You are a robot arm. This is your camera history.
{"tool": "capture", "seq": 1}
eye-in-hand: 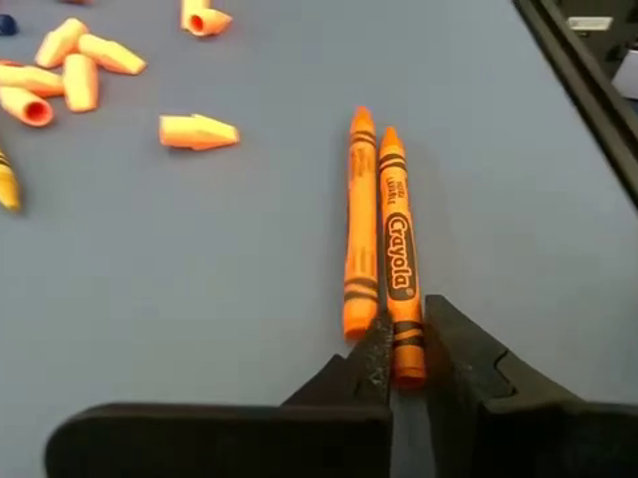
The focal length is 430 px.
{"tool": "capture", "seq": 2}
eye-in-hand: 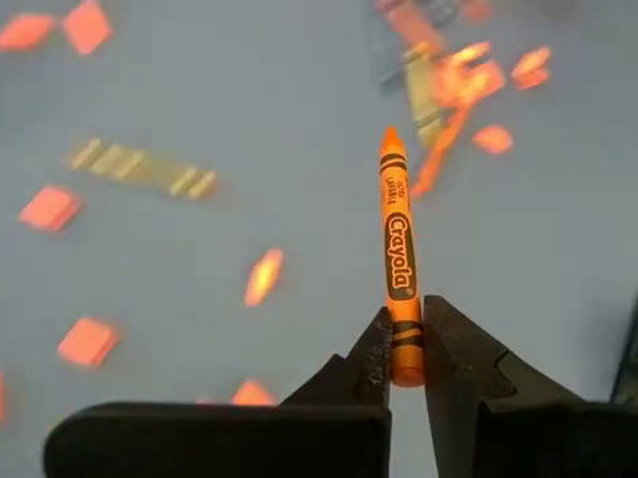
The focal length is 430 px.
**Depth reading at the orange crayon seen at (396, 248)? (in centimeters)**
Around 10.9 centimetres.

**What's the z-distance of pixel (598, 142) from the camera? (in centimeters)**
Around 36.0 centimetres.

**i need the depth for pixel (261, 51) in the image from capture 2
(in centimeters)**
Around 33.2 centimetres.

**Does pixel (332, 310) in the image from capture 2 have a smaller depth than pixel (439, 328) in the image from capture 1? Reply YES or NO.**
NO.

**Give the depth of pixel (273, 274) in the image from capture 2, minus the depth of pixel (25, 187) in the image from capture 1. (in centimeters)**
14.0 centimetres.

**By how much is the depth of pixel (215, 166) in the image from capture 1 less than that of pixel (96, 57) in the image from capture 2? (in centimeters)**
17.0 centimetres.

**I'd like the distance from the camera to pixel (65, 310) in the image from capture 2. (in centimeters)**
Around 25.2 centimetres.

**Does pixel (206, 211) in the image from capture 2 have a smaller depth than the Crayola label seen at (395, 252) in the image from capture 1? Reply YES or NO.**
NO.

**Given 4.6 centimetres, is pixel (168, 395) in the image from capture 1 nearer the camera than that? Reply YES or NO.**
NO.

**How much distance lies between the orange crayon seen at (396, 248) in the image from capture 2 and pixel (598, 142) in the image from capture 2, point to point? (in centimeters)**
Around 34.9 centimetres.

